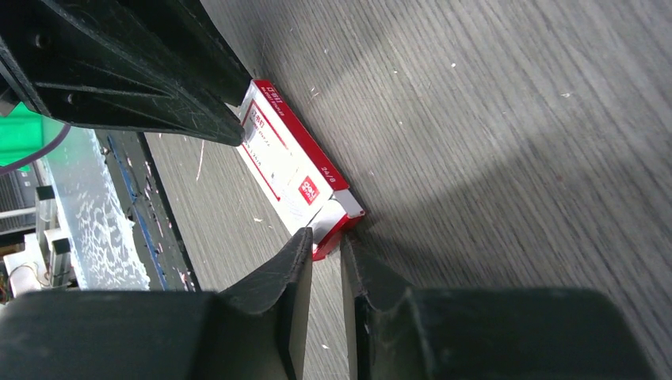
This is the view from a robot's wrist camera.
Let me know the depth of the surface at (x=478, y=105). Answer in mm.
104
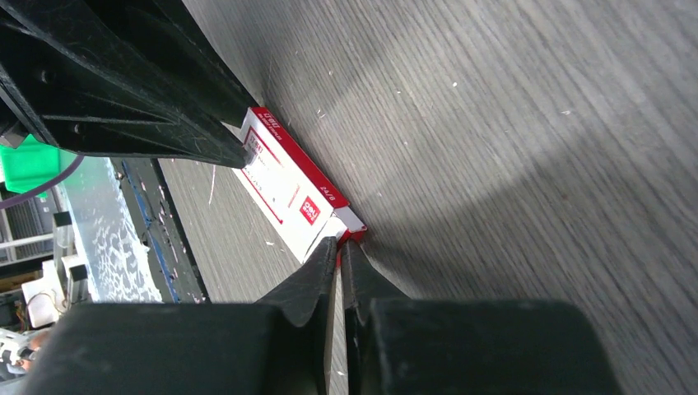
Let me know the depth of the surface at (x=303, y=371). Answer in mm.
56
